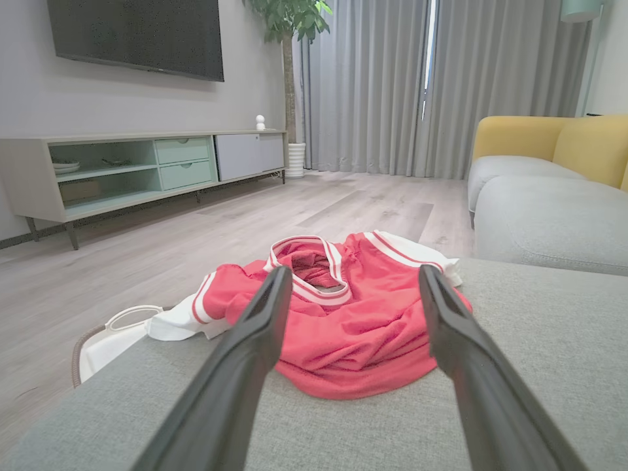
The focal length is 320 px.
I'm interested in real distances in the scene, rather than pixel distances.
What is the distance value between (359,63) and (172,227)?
9.465 ft

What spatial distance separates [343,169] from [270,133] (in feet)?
4.574

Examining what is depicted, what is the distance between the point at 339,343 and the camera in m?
0.255

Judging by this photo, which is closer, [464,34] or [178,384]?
[178,384]

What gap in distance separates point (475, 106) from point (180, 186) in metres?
2.984

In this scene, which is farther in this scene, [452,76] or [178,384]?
[452,76]

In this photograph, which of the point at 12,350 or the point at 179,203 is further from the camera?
the point at 179,203

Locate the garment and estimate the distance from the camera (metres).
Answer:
(354,320), 0.283 metres

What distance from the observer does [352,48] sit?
3.636 metres

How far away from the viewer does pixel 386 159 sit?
3.802m

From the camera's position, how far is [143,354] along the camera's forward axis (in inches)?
12.95

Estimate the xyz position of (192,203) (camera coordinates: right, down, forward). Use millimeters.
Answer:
(-878, -234, 2470)

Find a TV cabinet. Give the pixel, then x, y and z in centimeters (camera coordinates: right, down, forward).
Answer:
[131,167], at (-99.8, -37.5, 188.8)

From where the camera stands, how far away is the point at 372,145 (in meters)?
3.837

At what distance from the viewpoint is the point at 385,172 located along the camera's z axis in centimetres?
384.4

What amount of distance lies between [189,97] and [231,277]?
2.604 m

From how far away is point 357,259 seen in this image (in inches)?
15.86

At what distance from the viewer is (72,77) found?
1.846 meters

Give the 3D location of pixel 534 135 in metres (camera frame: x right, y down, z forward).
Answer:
(1.755, -0.804, 2.363)
